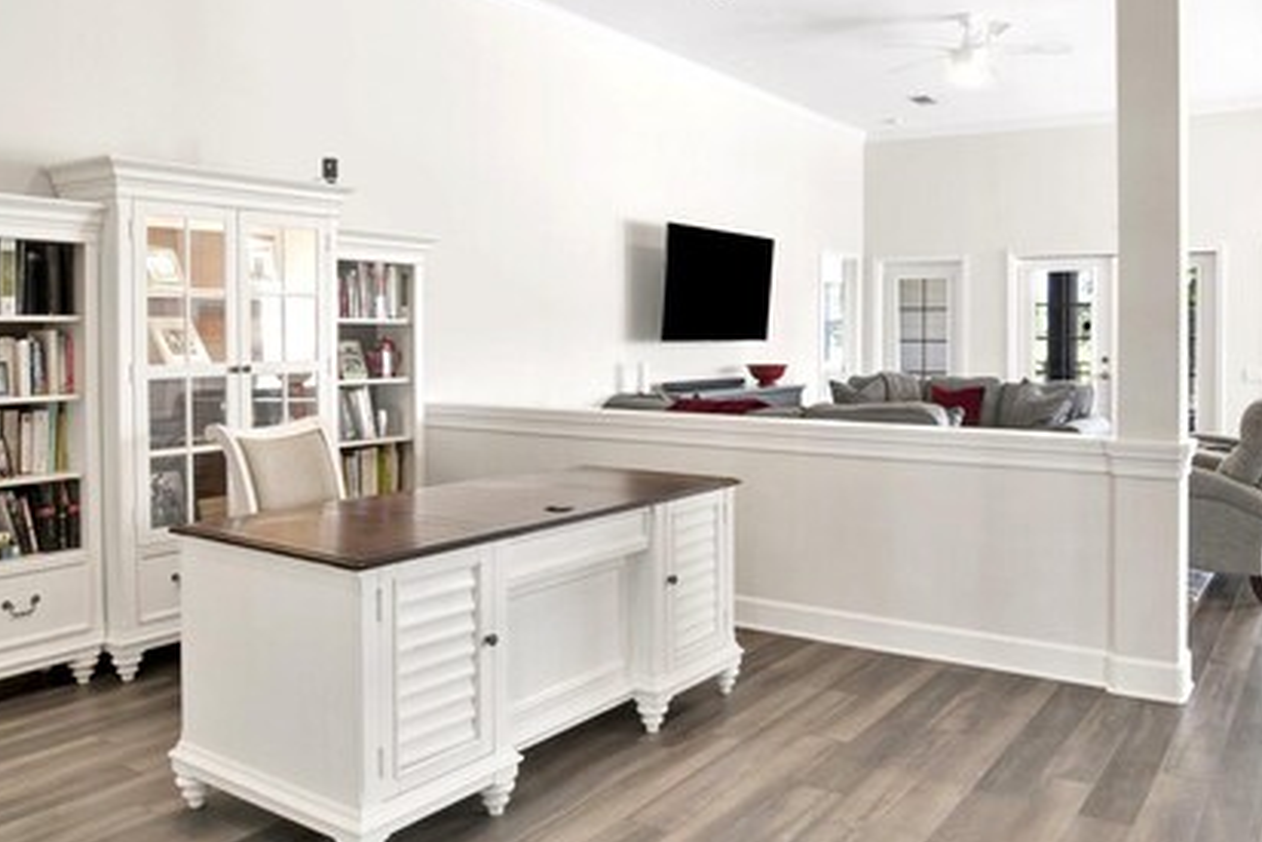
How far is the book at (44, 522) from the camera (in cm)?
397.9
